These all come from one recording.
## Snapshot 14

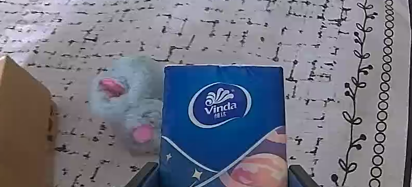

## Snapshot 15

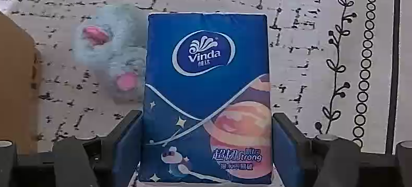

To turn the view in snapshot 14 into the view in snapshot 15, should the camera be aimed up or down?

Down

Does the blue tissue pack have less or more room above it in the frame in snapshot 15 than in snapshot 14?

Less

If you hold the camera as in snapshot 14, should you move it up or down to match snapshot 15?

Down

